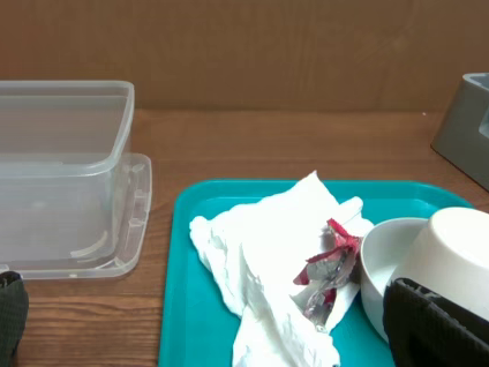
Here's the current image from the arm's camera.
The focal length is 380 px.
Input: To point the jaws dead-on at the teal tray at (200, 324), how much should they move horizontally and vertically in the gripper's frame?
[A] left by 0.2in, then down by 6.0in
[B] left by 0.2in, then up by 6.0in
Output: [A] left by 0.2in, then down by 6.0in
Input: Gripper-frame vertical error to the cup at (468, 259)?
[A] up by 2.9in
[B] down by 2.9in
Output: [B] down by 2.9in
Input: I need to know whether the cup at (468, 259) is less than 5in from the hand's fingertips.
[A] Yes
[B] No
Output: [B] No
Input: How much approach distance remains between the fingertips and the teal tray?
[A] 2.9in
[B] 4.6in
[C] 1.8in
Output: [B] 4.6in
